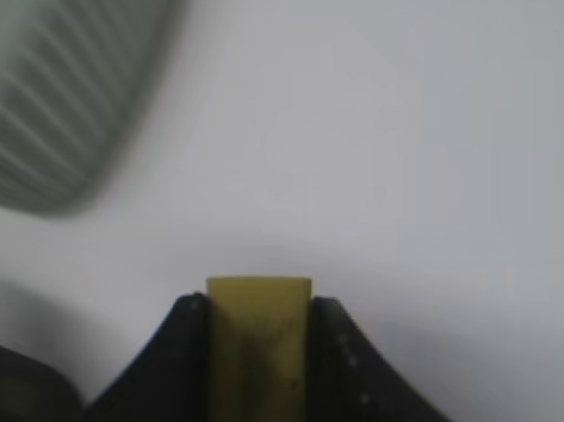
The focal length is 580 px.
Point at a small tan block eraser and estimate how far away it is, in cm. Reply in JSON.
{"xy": [259, 364], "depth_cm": 10.9}
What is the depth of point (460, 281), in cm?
27.4
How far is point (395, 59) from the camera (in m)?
0.341
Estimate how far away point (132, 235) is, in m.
0.328
